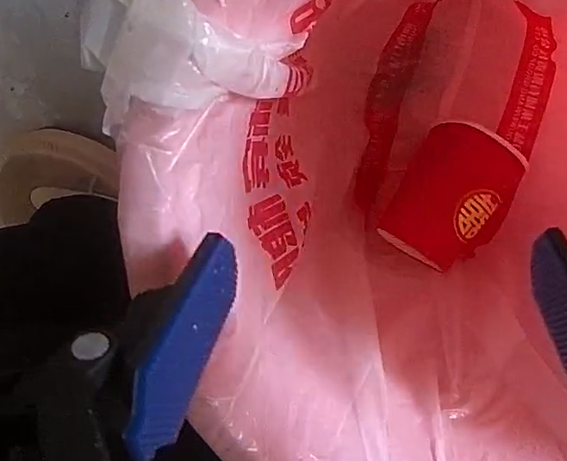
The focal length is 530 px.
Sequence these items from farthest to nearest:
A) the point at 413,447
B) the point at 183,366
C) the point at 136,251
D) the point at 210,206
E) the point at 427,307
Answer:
the point at 427,307, the point at 413,447, the point at 210,206, the point at 136,251, the point at 183,366

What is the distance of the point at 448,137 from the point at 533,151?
0.194 feet

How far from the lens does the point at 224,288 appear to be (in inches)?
4.86

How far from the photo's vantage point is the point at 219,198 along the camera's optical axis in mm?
162

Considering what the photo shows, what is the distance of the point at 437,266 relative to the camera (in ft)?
1.06

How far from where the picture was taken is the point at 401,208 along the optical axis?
317mm

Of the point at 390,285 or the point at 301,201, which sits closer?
the point at 301,201

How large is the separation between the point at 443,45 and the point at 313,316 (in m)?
0.21

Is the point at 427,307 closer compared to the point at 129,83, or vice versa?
the point at 129,83

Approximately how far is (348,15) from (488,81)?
11.0 cm

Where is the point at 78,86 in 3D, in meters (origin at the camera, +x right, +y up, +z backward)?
(-0.166, 0.104, -0.390)

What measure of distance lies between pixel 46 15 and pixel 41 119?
0.272 ft

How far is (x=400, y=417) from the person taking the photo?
0.685 ft

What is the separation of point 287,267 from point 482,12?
0.21m

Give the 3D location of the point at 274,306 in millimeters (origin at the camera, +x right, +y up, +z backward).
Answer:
(-4, -28, -197)

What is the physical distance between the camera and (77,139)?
379 millimetres

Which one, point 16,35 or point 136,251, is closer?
point 136,251

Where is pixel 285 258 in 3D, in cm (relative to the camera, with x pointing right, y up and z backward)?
(0.1, -1.1, -21.7)

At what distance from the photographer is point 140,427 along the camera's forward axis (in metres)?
0.08

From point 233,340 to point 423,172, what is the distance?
19.7 centimetres

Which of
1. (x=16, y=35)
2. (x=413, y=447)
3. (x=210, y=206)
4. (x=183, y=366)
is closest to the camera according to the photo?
(x=183, y=366)

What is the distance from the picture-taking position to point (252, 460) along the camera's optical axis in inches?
5.82

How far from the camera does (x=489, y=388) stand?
0.23 m
